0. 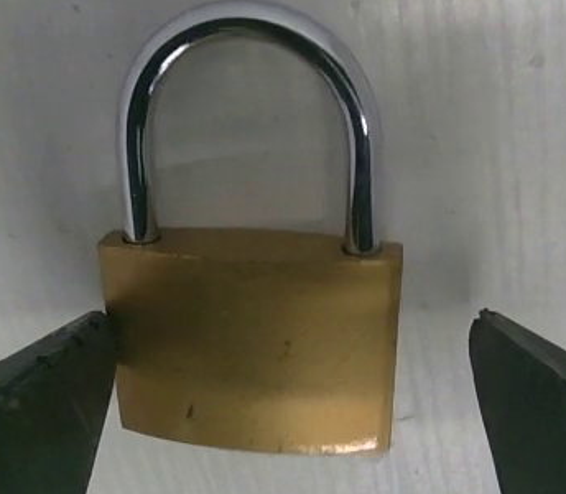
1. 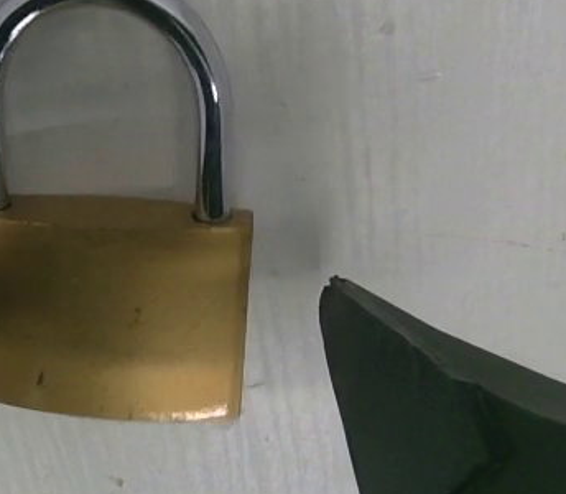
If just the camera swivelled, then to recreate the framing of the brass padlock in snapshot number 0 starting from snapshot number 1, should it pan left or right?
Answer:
left
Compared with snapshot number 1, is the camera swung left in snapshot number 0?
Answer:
yes
